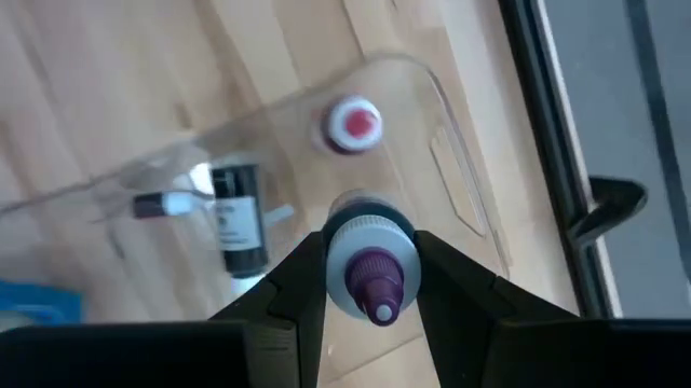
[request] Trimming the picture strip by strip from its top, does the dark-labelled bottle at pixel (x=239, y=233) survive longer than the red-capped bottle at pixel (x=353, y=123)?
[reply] yes
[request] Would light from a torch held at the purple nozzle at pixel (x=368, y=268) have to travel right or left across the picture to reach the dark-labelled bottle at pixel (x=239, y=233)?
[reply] left
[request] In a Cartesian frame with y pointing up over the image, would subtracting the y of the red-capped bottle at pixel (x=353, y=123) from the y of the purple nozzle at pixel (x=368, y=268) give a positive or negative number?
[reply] negative
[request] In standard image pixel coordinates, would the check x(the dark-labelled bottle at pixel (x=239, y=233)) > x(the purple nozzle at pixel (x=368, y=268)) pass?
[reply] no
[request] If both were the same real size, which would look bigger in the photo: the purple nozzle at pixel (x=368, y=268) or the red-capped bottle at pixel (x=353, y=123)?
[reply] the purple nozzle
